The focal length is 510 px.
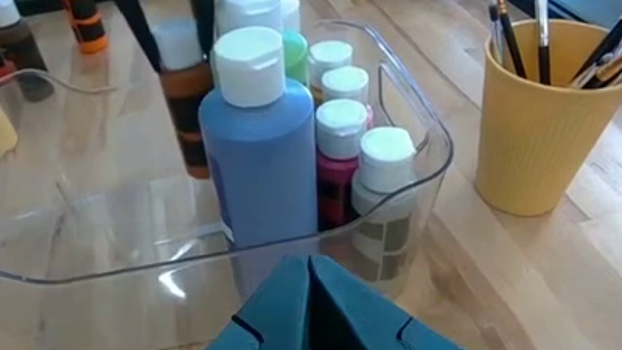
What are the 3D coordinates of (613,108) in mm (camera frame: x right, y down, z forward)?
(161, -36, 285)

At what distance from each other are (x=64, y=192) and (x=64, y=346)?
0.153m

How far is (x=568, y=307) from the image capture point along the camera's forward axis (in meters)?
0.297

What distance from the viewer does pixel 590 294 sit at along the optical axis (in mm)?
303

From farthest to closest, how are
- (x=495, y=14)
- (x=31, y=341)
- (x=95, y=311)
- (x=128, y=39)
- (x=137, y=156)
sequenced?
(x=128, y=39) > (x=137, y=156) > (x=495, y=14) > (x=31, y=341) > (x=95, y=311)

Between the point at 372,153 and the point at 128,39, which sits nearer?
the point at 372,153

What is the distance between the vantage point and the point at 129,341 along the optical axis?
27.6 centimetres

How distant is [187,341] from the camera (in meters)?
0.283

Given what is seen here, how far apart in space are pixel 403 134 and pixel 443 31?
0.332 m

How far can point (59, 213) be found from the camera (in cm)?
36.8

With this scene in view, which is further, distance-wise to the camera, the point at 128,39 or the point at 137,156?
the point at 128,39

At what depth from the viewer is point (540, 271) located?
0.316 metres

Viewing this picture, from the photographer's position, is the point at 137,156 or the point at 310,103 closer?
the point at 310,103

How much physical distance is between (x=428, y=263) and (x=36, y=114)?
385 mm

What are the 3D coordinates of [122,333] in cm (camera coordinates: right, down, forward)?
(-10.5, 8.8, 27.0)

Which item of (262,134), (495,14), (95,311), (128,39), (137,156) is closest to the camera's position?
(262,134)

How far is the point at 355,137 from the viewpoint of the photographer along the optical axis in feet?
0.858

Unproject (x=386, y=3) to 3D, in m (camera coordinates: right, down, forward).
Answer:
(0.086, -0.198, 0.602)

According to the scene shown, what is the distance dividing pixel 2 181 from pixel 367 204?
31.5 cm

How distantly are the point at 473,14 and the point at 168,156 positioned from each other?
37.0 cm

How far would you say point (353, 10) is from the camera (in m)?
0.596

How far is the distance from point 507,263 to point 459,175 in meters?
0.083

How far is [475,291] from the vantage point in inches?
12.08
